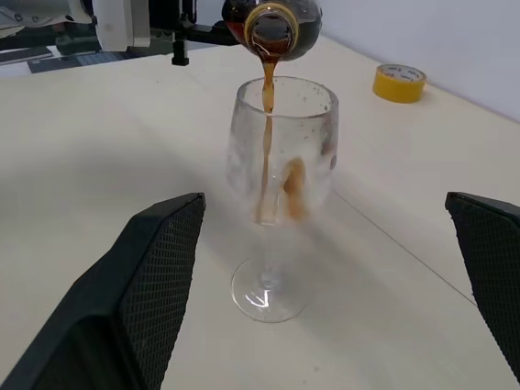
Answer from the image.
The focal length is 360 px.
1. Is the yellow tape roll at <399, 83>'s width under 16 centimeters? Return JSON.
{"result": true}
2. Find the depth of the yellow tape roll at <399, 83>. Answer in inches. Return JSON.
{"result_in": 23}
